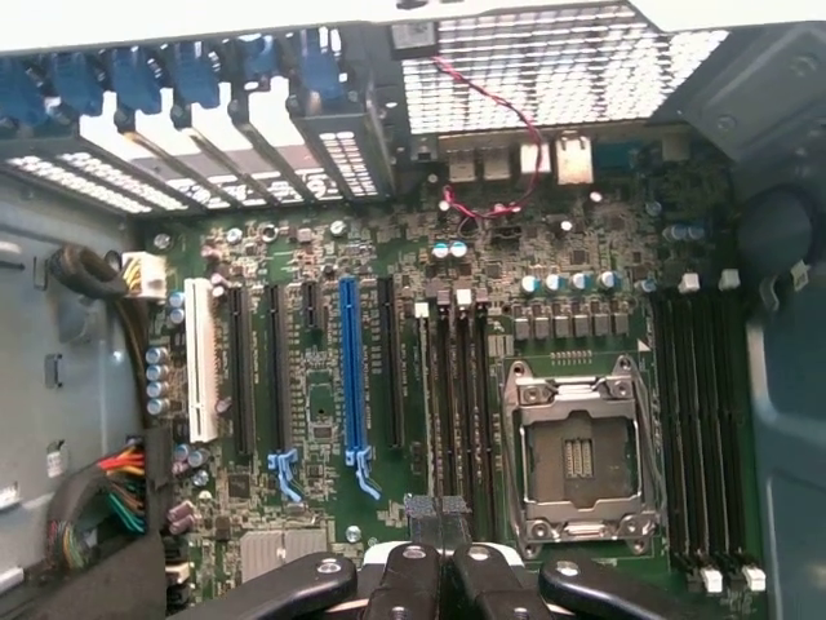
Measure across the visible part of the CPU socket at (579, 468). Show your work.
True size ≈ 8.5 cm
Opposite edges: (576, 376), (582, 540)
Size in the image = √((582 − 576)² + (540 − 376)²) = 164 px
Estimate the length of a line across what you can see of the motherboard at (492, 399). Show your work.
True size ≈ 29.5 cm
Opposite edges: (171, 427), (717, 381)
Size in the image = √((717 − 171)² + (427 − 381)²) = 548 px
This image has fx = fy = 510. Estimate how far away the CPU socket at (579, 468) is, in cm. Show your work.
Depth = focal length × true size ÷ size in the image = 510 × 8.5 ÷ 164 = 26.4 cm
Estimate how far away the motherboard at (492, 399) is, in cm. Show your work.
Depth = focal length × true size ÷ size in the image = 510 × 29.5 ÷ 548 = 27.5 cm
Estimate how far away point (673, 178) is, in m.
0.274
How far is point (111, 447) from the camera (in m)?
0.258
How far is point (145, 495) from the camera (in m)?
0.259
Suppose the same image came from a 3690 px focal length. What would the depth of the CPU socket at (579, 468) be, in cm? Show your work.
Depth = focal length × true size ÷ size in the image = 3690 × 8.5 ÷ 164 = 191.2 cm
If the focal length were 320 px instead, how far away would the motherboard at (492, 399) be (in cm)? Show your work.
Depth = focal length × true size ÷ size in the image = 320 × 29.5 ÷ 548 = 17.2 cm
